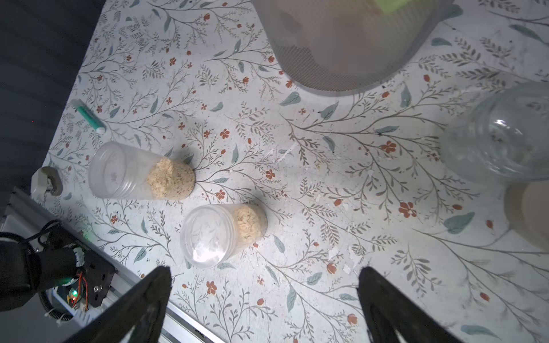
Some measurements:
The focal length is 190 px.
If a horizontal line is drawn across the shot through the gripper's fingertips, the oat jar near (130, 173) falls above it.
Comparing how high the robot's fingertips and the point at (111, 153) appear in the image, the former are lower.
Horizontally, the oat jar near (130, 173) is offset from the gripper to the left.
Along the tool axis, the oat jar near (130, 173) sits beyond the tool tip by 5.2 inches.
